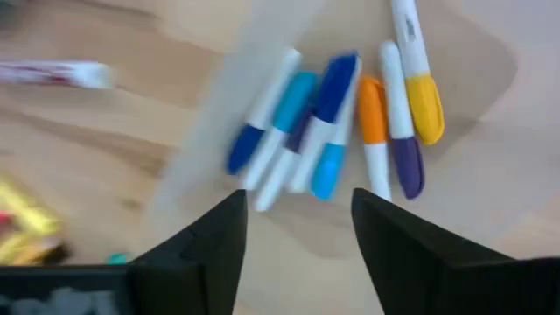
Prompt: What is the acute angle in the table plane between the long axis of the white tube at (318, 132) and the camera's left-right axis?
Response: ~68 deg.

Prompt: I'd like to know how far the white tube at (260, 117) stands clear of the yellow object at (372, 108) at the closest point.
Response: ~4 centimetres.

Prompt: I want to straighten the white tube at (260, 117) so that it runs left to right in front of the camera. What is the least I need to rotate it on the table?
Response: ~64 deg.

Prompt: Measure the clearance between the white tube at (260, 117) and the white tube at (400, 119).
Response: ~4 centimetres.

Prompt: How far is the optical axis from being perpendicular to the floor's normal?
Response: ~68 deg.

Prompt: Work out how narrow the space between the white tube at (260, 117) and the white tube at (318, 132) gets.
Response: ~2 centimetres.

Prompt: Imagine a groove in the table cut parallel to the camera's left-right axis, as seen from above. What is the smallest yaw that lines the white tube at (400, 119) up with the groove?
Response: ~78 deg.

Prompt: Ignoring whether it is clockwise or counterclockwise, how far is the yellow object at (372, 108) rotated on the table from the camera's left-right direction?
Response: ~79 deg.

